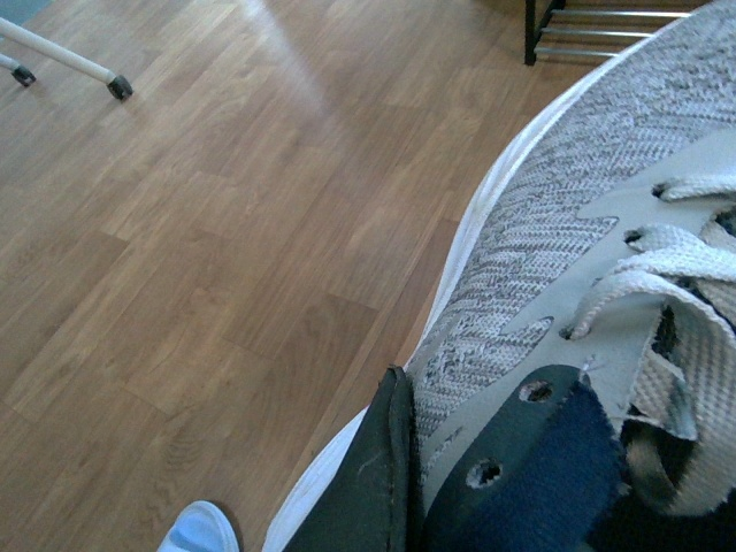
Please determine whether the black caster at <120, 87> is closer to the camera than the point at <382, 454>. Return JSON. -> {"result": false}
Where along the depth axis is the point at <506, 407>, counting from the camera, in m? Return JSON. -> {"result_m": 0.070}
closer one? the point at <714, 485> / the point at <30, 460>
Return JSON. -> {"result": "point at <714, 485>"}
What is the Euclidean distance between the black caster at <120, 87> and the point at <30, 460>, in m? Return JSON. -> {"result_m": 0.978}
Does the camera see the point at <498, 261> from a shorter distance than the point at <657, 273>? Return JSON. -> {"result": false}
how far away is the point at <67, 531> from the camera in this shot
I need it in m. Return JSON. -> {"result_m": 0.610}
